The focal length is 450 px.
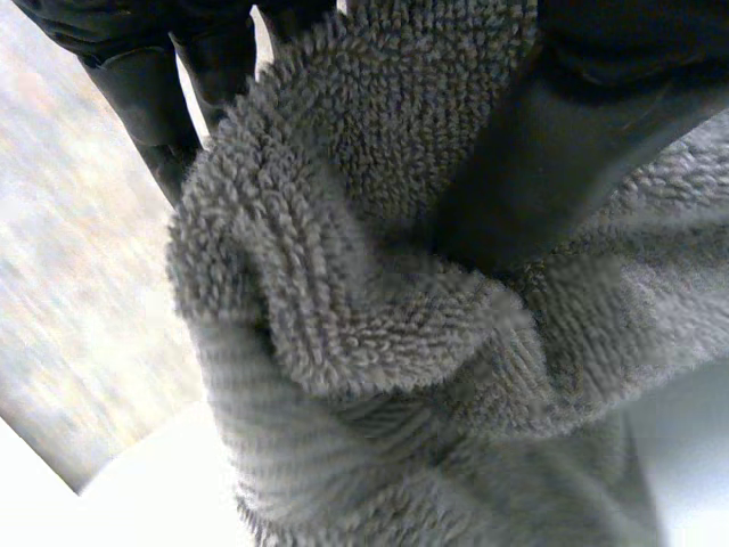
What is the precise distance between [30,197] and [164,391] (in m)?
0.295

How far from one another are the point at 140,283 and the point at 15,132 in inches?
8.80

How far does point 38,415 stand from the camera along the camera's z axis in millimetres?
573

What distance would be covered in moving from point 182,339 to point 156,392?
8.3 centimetres

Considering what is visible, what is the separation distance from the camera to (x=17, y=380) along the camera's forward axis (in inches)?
22.14

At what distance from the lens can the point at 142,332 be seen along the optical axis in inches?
23.33

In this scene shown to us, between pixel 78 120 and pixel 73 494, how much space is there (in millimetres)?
475

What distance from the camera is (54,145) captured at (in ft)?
1.761

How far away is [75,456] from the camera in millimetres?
592

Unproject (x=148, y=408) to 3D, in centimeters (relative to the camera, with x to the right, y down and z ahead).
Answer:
(-29.7, 18.0, 60.8)

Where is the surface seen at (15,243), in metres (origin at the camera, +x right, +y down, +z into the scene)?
(-0.428, -0.042, 0.541)

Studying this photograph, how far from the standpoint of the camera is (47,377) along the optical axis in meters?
0.571

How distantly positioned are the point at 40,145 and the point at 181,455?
1.328 ft

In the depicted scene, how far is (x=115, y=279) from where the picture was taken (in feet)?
1.888

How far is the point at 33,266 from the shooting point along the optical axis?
1.804ft

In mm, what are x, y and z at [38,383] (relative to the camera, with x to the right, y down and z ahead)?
(-420, 136, 569)

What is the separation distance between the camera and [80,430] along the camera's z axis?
58.9 cm

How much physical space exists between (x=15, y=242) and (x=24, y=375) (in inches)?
6.68
